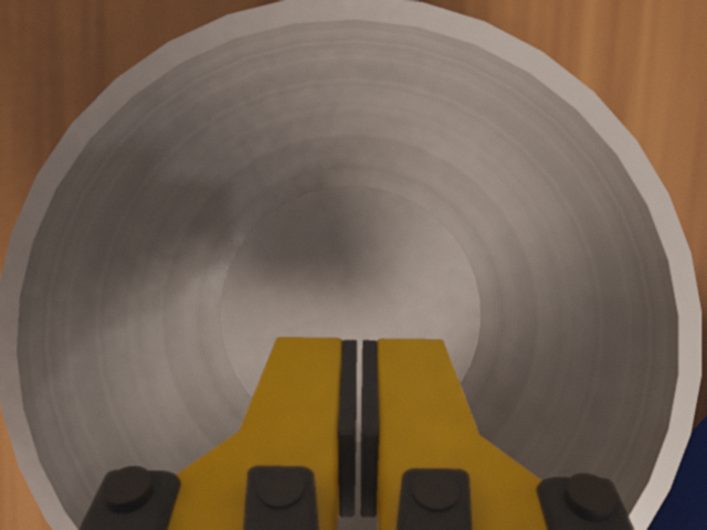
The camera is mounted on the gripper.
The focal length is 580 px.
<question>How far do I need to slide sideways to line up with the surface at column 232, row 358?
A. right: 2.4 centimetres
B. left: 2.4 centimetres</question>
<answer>B. left: 2.4 centimetres</answer>
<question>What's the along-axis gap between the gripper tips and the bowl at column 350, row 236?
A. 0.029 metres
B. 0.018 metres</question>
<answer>A. 0.029 metres</answer>
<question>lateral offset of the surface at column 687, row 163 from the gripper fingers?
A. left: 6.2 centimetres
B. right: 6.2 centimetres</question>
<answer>B. right: 6.2 centimetres</answer>
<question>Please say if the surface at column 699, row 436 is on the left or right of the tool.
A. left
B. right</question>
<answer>B. right</answer>
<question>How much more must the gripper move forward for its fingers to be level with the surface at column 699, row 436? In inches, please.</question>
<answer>0.6 inches</answer>
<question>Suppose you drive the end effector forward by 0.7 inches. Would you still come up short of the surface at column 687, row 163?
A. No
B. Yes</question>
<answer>B. Yes</answer>
